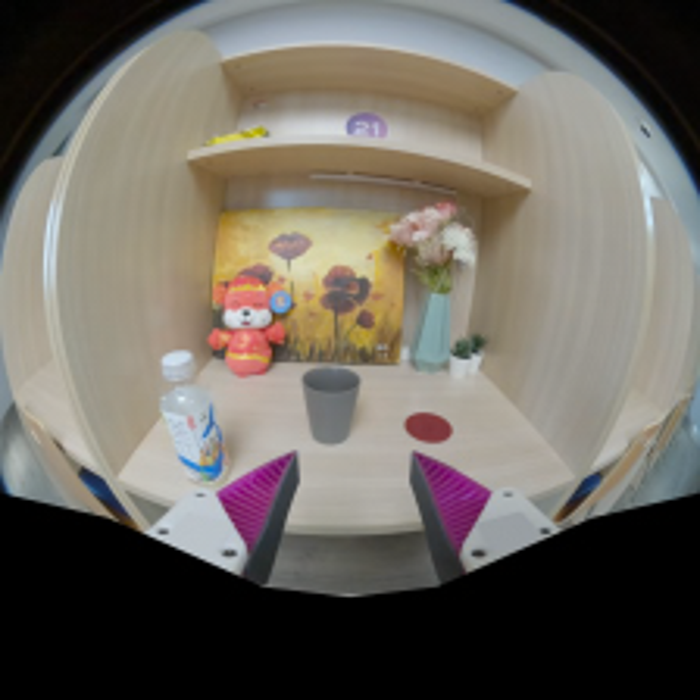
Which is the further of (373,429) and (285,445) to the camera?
(373,429)

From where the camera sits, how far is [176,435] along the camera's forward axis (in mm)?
264

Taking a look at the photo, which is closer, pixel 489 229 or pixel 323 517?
pixel 323 517

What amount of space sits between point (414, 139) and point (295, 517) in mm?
893

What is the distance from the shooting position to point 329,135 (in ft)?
1.282

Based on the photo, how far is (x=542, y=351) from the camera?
453 mm

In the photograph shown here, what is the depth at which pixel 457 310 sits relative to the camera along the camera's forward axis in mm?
788

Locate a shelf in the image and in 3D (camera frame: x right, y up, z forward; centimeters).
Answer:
(351,151), at (0.1, 38.9, 43.5)

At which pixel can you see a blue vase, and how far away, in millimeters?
[432,323], 636 millimeters

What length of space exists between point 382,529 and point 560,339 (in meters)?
0.440

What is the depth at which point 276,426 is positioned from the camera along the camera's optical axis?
0.450 metres

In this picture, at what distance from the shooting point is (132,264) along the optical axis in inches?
12.38

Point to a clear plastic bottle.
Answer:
(192, 423)

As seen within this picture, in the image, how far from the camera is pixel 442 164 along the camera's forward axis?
44.2cm

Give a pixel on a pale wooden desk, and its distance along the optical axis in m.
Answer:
[345,470], 0.367 m

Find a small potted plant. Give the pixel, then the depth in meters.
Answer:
[467,357], 0.650 meters

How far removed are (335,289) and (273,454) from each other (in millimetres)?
427

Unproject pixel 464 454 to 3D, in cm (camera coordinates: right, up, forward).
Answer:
(18.6, -17.4, 39.9)

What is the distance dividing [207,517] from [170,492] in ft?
1.014

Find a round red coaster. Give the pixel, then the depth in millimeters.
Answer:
(429, 426), 470 millimeters

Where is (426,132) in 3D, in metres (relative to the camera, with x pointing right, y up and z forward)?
(0.219, 0.626, 0.577)

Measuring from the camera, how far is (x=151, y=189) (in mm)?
305

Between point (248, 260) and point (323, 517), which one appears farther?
point (248, 260)
